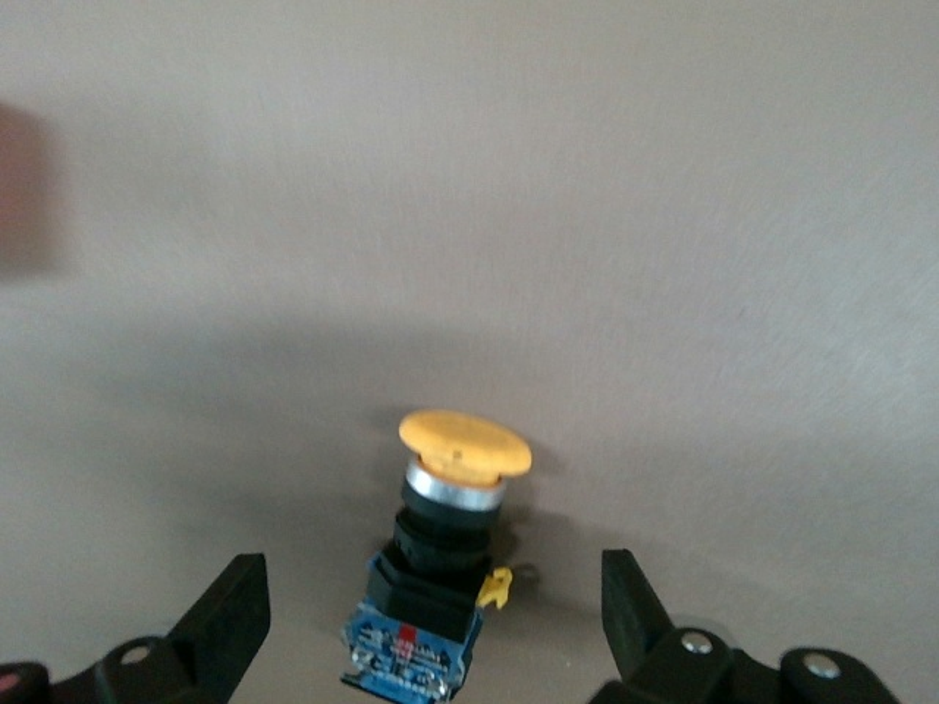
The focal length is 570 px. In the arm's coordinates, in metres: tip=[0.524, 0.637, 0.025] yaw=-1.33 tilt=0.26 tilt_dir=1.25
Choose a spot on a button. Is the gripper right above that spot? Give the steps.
Button: pixel (443, 547)
Where the gripper would land: (435, 560)
Gap right in the picture ≈ 0.003 m
Gap up in the picture ≈ 0.005 m
Picture right, in the arm's axes = (cos(yaw), sin(yaw)) = (cos(-1.33), sin(-1.33)) = (0.238, -0.971)
Picture up, in the arm's axes = (-sin(yaw), cos(yaw)) = (0.971, 0.238)
Move = gap right · picture right + gap up · picture up = 0.003 · (0.238, -0.971) + 0.005 · (0.971, 0.238) = (0.006, -0.002) m
Target = tip + move = (0.524, 0.637) + (0.006, -0.002) = (0.530, 0.635) m
Length of the move = √(0.006² + (-0.002)²) = 0.006 m
Lined up (within 0.02 m)? 0.006 < 0.02, so yes
